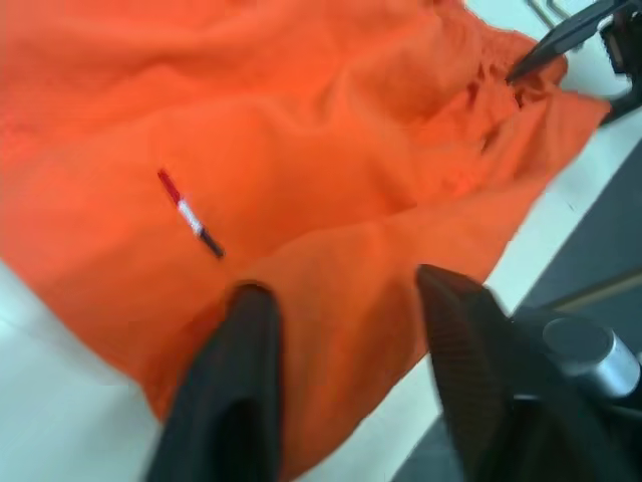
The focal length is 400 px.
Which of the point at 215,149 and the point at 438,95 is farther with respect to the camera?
the point at 438,95

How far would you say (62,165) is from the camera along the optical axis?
15.0cm

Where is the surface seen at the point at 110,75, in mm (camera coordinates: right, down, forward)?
(-90, -73, 168)

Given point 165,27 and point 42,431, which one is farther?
point 165,27

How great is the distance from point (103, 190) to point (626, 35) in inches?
11.61

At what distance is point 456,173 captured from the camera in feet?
0.732

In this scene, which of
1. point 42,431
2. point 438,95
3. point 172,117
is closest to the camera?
point 42,431

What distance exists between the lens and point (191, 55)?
18.3 centimetres

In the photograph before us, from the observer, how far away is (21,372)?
0.123 m

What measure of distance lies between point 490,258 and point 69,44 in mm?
195

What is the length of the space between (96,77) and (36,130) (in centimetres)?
3.3

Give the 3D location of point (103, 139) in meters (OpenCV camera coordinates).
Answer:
(-0.086, -0.042, 0.156)

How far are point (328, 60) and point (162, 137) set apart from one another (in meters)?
0.106

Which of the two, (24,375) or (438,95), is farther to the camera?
(438,95)

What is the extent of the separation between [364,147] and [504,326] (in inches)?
5.31

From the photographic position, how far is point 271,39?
0.676ft

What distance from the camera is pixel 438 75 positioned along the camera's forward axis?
0.242 m

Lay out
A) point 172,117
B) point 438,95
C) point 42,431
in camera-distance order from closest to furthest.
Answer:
point 42,431, point 172,117, point 438,95

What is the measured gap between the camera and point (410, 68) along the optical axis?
9.19 inches

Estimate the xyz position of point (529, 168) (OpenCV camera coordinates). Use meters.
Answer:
(0.130, -0.048, 0.245)

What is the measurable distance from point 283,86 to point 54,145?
10.7cm

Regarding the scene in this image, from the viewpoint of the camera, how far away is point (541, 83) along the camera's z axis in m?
0.274

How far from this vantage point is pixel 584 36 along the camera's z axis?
0.240 meters
